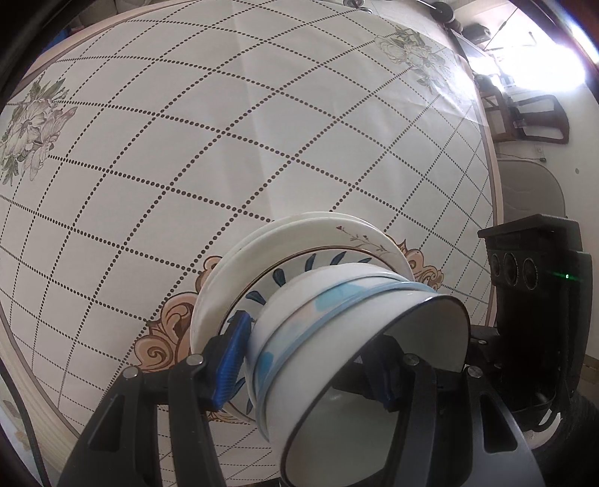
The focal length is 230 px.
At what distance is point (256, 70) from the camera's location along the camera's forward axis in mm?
156

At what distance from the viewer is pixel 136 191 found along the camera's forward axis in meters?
0.144

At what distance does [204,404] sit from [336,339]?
0.172 feet

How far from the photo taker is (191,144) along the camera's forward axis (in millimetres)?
153

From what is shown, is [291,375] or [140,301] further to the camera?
[140,301]

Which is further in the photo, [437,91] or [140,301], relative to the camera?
[437,91]

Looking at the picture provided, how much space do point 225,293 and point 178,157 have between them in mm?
114

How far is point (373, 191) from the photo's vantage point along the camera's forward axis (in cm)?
21.4

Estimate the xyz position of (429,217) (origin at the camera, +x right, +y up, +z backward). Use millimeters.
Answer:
(157, 46, -248)

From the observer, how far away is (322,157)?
0.191 metres

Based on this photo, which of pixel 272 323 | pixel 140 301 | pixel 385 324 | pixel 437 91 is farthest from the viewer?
pixel 437 91

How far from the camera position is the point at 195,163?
6.22 inches

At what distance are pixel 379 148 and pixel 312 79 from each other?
0.322ft

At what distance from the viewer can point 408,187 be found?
0.752 feet

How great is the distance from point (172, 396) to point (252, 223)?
145 mm

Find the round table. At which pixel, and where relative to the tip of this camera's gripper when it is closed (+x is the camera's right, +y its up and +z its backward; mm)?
[225, 131], offset (-62, 135, -30)

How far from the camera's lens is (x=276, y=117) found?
0.171m

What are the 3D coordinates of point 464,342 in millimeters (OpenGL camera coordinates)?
(103, -56, -110)
